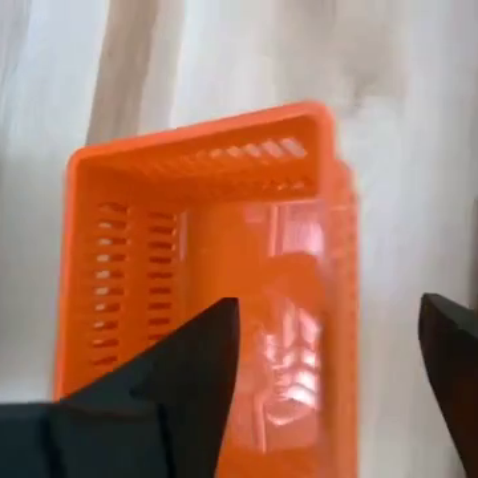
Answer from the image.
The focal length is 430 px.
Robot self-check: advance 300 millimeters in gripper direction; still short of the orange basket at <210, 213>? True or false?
False.
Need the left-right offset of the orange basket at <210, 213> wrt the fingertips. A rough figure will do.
0.05 meters to the left.
